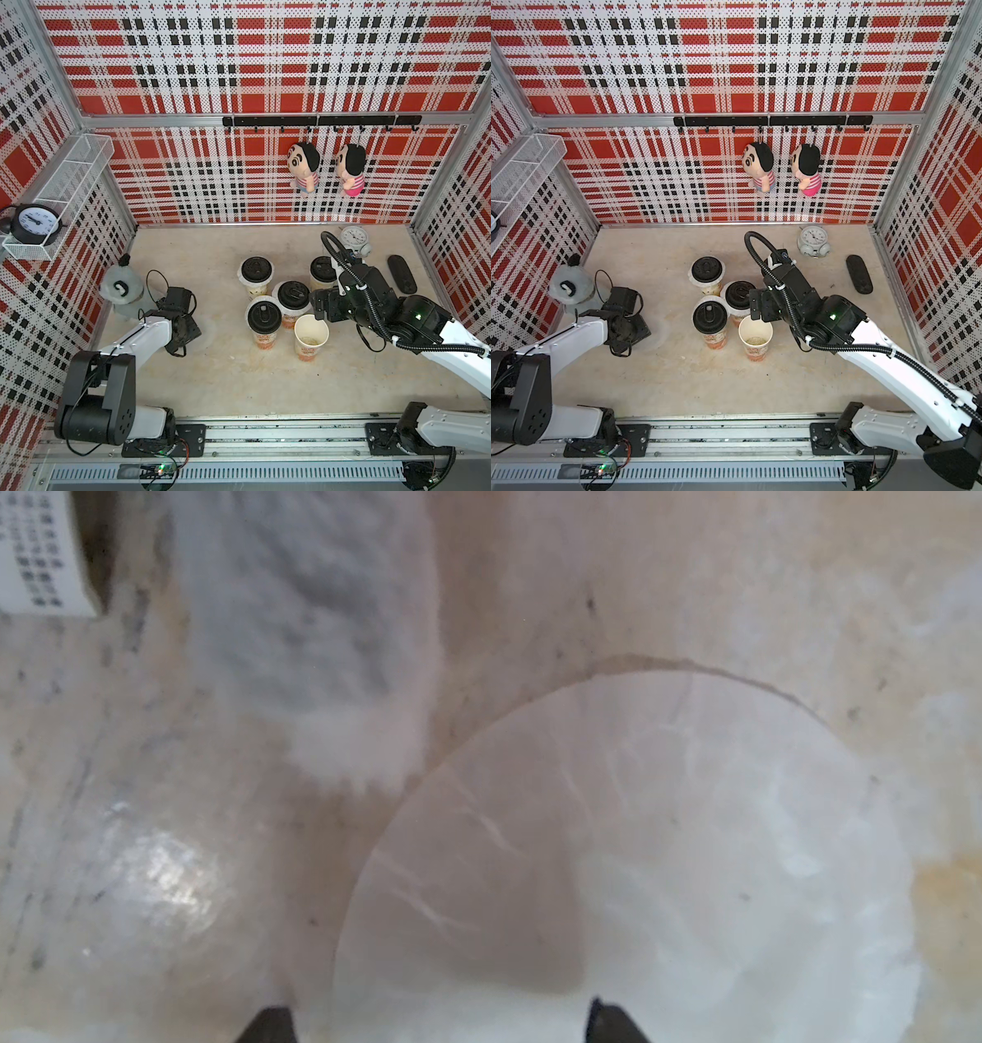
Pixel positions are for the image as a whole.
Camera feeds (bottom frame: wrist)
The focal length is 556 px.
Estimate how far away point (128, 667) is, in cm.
9.0
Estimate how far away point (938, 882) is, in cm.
11.3
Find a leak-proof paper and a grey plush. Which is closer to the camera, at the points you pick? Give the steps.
Leak-proof paper: at (632, 867), depth ≈ 10.4 cm
Grey plush: at (288, 532), depth ≈ 5.4 cm
Comparison: 5.4 < 10.4
Closer to the camera: grey plush
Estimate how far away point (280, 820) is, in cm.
9.6
